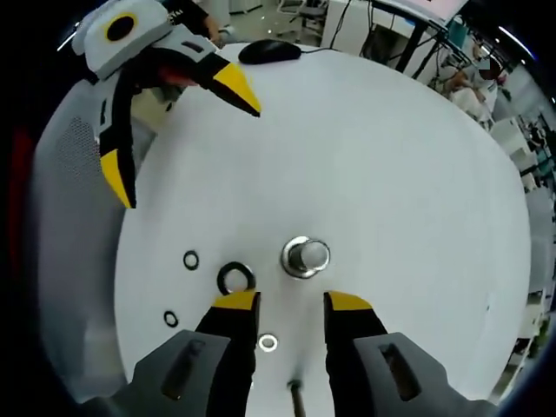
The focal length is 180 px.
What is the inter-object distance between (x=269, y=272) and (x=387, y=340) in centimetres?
12.0

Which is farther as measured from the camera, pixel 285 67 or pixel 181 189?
pixel 285 67

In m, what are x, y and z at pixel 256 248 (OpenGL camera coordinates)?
(-0.024, -0.032, -0.162)

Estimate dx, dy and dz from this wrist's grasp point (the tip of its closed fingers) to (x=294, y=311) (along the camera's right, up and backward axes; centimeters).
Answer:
(0.6, -2.7, -2.3)

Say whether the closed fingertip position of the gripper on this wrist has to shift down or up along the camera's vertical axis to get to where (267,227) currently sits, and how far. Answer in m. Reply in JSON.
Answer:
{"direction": "up", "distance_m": 0.049}

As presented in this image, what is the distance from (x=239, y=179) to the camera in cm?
17.9

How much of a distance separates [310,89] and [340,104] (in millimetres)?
49

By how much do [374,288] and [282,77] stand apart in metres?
0.303

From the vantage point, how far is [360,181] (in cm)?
18.2

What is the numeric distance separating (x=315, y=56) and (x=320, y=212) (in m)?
0.303

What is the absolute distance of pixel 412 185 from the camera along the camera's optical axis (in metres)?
0.184

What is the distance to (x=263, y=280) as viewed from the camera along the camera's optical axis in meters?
0.155

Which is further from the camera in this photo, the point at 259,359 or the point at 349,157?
the point at 349,157

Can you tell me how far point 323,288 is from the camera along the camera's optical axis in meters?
0.154

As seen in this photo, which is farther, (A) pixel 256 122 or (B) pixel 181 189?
(A) pixel 256 122

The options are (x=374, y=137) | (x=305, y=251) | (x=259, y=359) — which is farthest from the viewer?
(x=374, y=137)

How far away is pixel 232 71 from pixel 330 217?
153 millimetres

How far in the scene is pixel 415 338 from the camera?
0.447 ft

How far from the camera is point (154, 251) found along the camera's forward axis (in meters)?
0.158

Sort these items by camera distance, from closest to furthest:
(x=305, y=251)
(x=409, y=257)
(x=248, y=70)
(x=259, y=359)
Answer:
(x=305, y=251) < (x=259, y=359) < (x=409, y=257) < (x=248, y=70)

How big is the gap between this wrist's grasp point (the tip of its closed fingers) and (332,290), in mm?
50

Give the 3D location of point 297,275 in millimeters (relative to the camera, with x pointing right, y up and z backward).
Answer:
(11, -52, -145)

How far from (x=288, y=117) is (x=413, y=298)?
0.836 feet

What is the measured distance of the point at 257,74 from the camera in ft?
0.750

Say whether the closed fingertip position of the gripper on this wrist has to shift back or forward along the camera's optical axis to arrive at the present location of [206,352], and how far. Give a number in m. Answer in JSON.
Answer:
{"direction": "back", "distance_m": 0.076}

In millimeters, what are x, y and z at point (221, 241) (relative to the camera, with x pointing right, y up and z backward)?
(-58, -27, -163)

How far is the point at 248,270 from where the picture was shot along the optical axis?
15.6 cm
